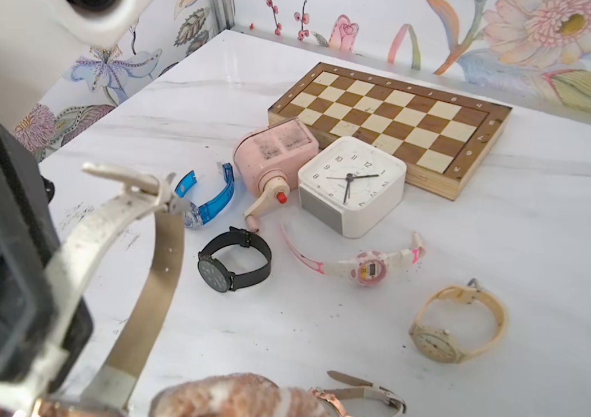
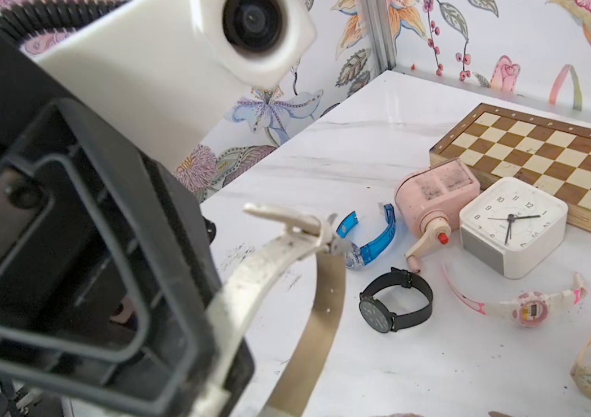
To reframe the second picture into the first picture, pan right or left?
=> right
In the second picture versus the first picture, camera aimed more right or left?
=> left
